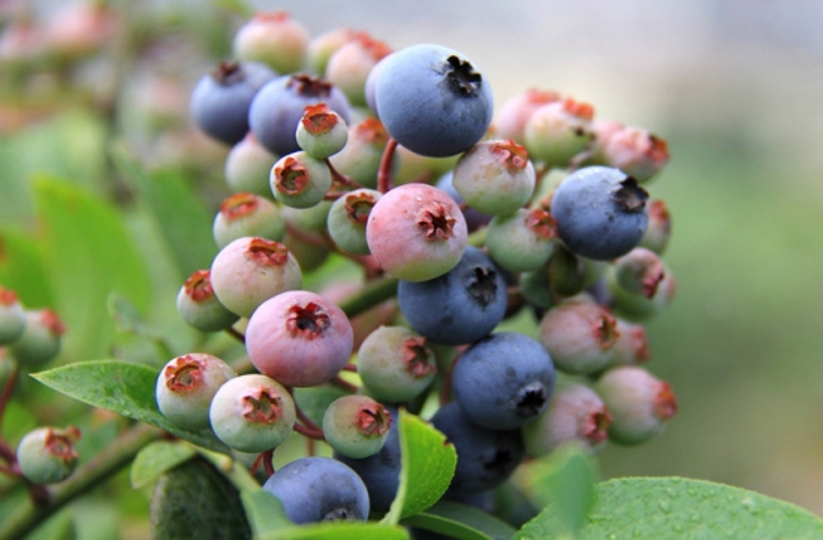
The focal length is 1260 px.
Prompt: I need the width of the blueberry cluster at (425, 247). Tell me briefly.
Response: Close to 3 inches.

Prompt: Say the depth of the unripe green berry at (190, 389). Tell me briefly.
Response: The unripe green berry at (190, 389) sits about 6 inches away.

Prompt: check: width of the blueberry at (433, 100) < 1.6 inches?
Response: yes

